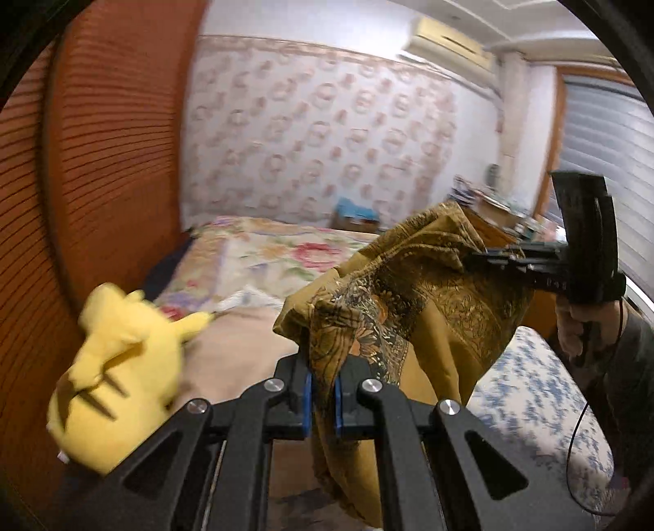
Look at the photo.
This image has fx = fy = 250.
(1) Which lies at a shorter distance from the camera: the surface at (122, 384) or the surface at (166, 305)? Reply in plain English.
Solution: That's the surface at (122, 384).
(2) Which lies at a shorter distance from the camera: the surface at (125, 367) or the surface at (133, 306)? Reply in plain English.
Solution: That's the surface at (125, 367).
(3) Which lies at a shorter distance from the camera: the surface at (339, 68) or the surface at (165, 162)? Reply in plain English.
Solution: That's the surface at (165, 162).
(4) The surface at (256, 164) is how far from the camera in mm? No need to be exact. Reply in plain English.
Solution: 1815 mm, roughly.
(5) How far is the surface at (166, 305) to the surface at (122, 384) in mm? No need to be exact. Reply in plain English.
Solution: 332 mm
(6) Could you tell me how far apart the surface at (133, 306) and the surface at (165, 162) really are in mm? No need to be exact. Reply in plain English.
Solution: Straight line: 727 mm.
